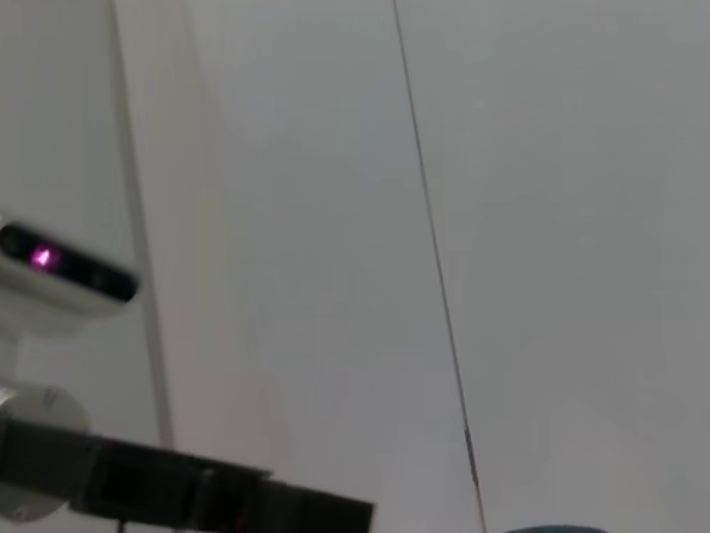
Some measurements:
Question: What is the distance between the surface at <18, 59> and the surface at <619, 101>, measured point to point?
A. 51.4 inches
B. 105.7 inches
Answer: A.

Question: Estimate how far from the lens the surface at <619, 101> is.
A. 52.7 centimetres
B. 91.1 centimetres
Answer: A.

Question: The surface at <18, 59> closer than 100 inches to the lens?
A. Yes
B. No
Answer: A.

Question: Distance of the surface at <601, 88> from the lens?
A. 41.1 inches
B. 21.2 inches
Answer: B.

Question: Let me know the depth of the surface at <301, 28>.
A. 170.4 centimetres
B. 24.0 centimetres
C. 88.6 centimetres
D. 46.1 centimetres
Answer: C.

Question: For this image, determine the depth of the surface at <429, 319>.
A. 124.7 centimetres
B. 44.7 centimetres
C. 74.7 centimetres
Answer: C.

